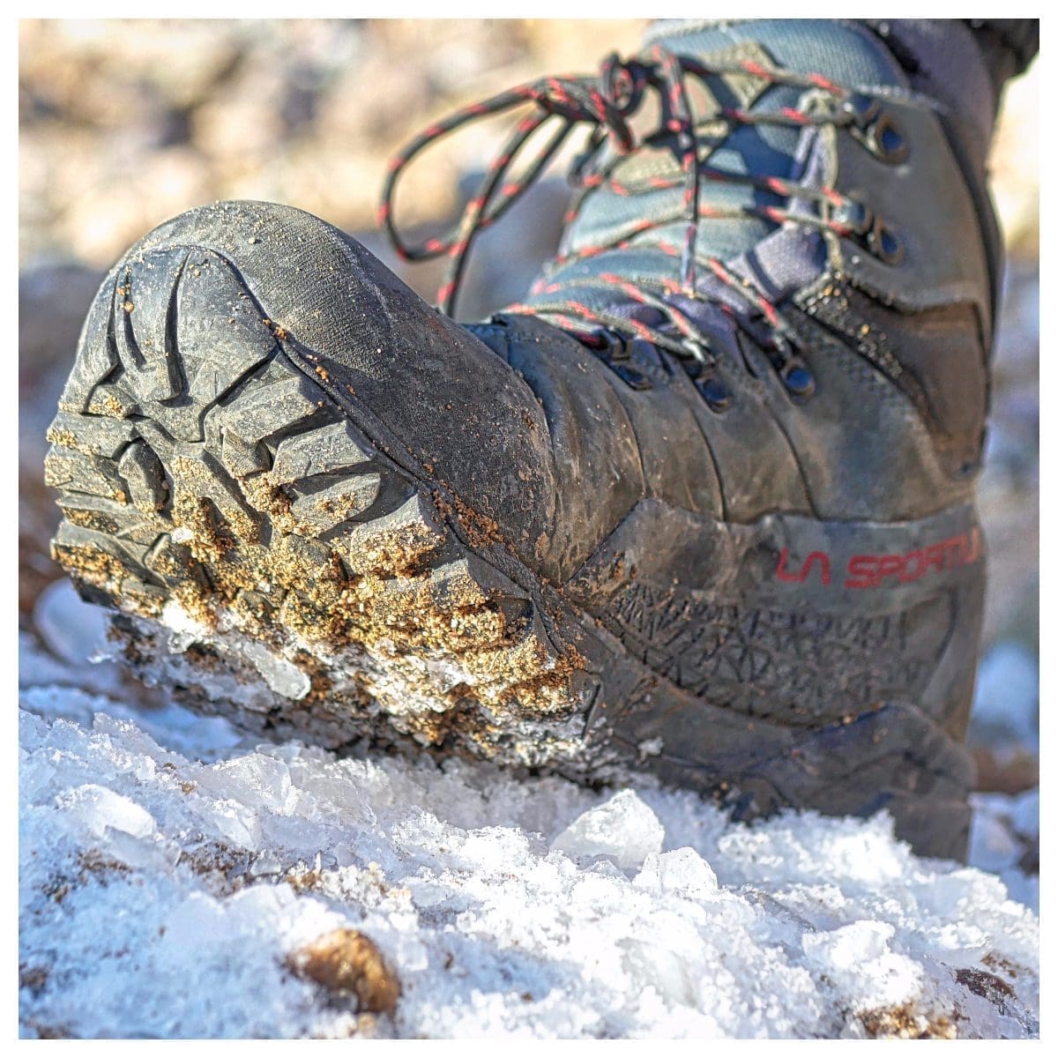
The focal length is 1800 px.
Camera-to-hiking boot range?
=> 39.3 centimeters.
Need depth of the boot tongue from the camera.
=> 49.0 centimeters.
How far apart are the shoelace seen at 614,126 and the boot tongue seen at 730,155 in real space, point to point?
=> 3.3 centimeters.
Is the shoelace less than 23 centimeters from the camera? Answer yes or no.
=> No.
